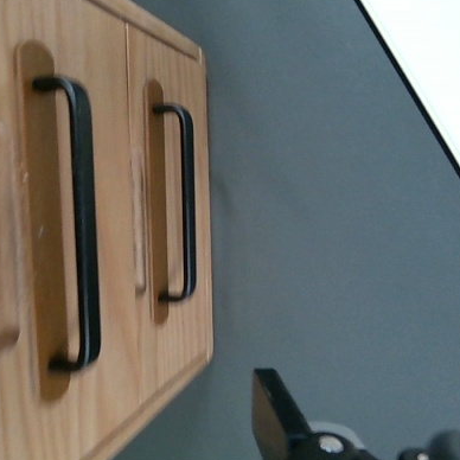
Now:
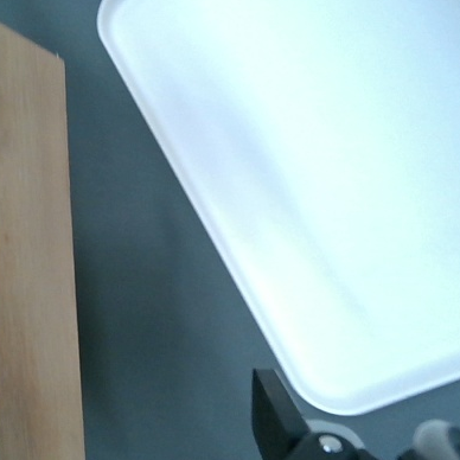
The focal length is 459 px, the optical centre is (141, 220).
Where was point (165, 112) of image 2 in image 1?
[405, 32]
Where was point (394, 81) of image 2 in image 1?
out of view
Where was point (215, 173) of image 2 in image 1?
[457, 90]
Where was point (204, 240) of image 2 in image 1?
[438, 154]
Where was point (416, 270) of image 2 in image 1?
out of view
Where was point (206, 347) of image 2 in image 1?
[432, 253]
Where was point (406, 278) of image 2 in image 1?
out of view
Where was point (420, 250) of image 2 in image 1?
out of view
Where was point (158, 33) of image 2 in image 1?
out of view
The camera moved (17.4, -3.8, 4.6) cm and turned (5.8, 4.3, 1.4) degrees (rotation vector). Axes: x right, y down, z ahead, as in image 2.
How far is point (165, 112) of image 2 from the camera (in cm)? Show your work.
Same point in image 1: (405, 32)
Lens distortion: small
Without the rotation = (405, 32) rotated by (-5.8, -4.3, -1.4) degrees = (349, 85)
Parallax in x = 349 - 165 = 184 px
Pixels from centre = 349 - 141 = 208 px
Depth = (focal length * move right - pixels from centre * move ahead) / parallax = (459 * 17.4 - 208 * 4.6) / 184 = (7986.6 - 956.8) / 184 = 7029.8 / 184 = 38.2 cm
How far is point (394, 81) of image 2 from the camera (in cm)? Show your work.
Same point in image 1: out of view, so can't triangulate
Estimated depth ~ 30.4 cm
